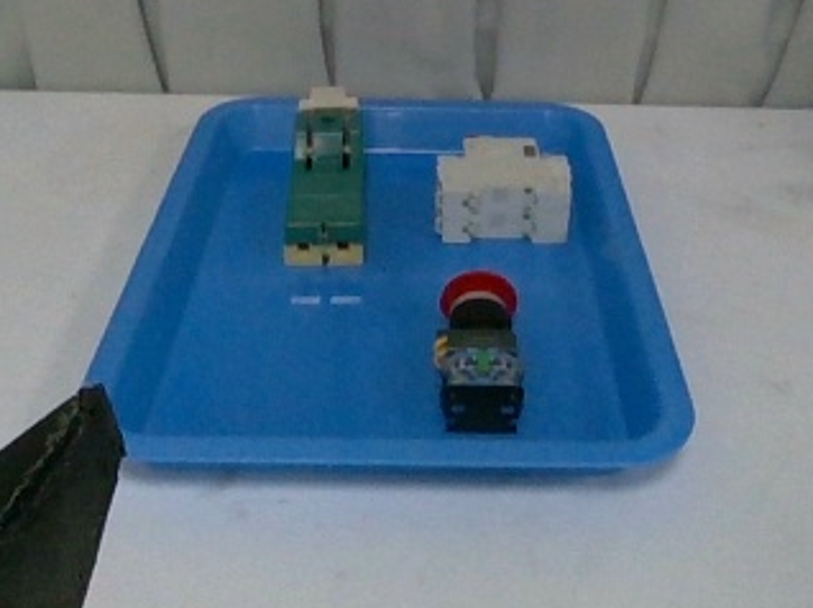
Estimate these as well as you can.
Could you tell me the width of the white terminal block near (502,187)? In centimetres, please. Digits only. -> 7.6
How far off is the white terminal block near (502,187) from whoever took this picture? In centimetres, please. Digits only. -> 58.1
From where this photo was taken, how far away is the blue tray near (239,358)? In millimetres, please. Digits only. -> 508
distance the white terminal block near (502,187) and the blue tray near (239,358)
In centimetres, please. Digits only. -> 17.7
